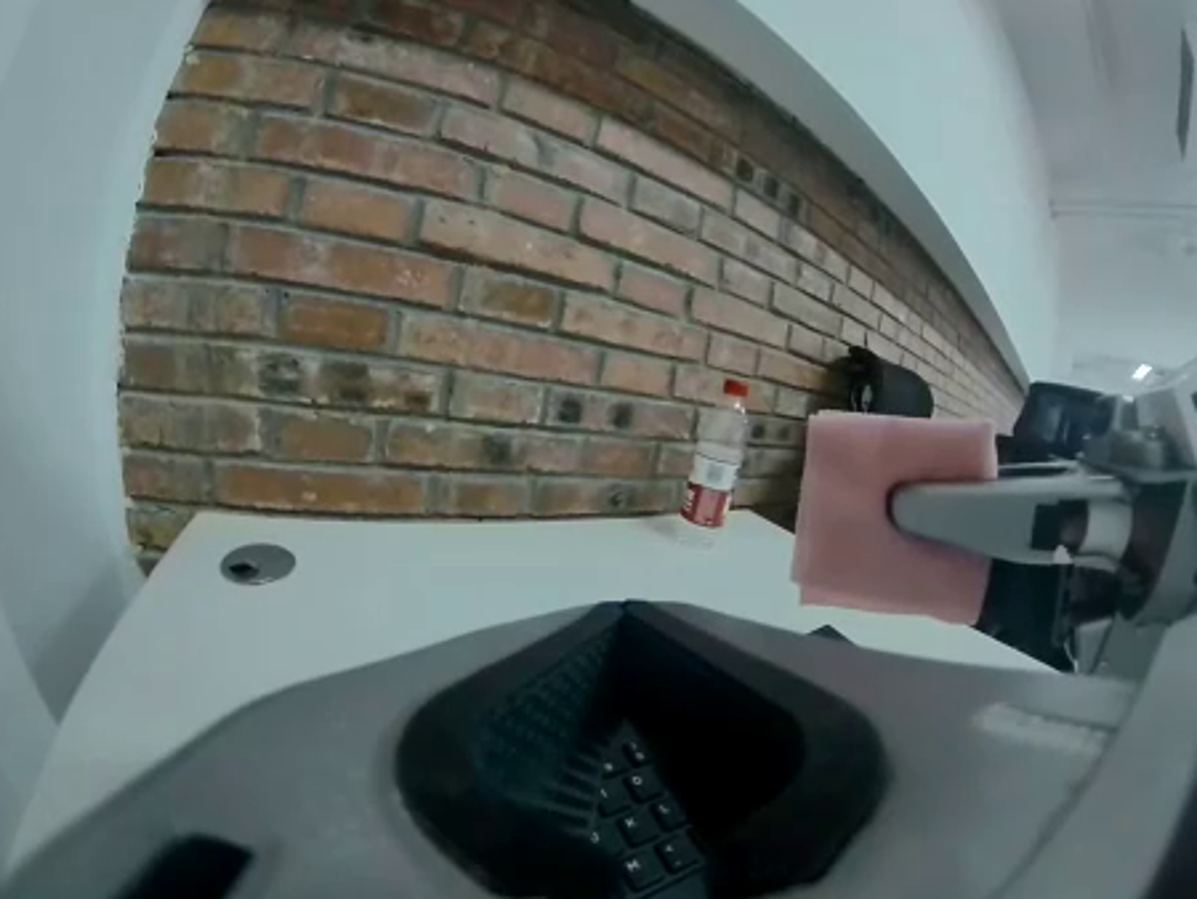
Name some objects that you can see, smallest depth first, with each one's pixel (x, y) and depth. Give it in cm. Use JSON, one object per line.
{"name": "clear plastic bottle", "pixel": [722, 440], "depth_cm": 49.7}
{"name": "black bag", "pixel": [873, 384], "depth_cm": 68.2}

